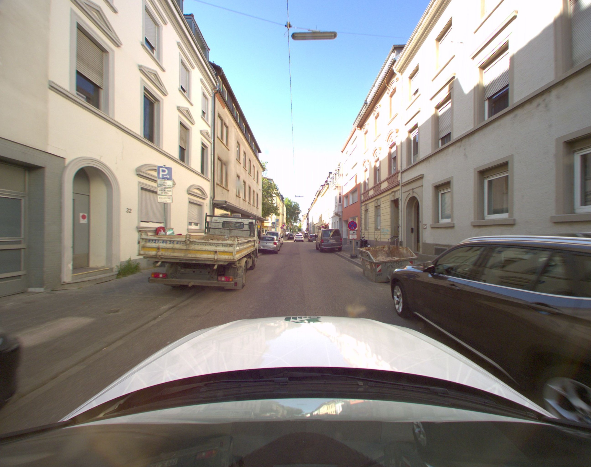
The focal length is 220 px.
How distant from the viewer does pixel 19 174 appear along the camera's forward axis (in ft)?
17.3

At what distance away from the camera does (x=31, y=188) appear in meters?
5.24

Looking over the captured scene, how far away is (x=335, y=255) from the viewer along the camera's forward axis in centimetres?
1632

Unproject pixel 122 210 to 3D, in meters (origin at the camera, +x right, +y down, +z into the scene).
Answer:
(-6.07, -0.75, 7.56)

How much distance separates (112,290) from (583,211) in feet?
37.1

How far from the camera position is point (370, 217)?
18.1 metres

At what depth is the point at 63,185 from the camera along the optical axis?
18.4 ft

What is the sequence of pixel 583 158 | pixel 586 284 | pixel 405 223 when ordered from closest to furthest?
1. pixel 586 284
2. pixel 583 158
3. pixel 405 223

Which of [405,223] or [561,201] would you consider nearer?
[561,201]

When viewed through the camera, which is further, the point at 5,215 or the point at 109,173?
the point at 109,173

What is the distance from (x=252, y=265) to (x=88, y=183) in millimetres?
6071

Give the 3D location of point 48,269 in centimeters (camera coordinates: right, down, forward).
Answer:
(-605, 89, 532)

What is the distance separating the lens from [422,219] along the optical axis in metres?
10.5

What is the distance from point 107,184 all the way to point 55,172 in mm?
1712

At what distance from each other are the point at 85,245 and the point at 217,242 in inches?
213

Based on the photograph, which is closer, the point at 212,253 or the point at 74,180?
the point at 212,253

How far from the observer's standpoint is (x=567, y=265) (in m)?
1.68

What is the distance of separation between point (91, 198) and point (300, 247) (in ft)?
64.3

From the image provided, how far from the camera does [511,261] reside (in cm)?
238

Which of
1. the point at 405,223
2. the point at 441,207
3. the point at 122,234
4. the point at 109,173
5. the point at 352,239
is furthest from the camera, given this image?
the point at 352,239

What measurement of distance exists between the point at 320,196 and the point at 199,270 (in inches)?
1972

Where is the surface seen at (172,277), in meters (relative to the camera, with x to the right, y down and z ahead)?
(-3.31, 1.16, 5.78)

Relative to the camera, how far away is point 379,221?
54.9 feet
